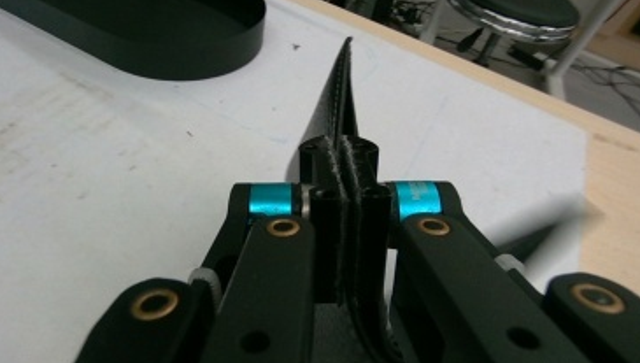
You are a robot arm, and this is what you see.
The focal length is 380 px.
**Question:** Give the range difference of the surface at (479, 32) relative to the surface at (577, 109). In mm, please. Tell me briefly.
**Answer:** My estimate is 544mm.

**Question:** Which lies at a shorter distance from the camera: the surface at (320, 14) or the surface at (76, 260)? Tell me briefly.
**Answer:** The surface at (76, 260) sits closer.

**Question:** Compared to the surface at (179, 111), how much farther from the lens is the surface at (633, 116), in mm? Tell me briefly.
**Answer:** It's 1365mm deeper.

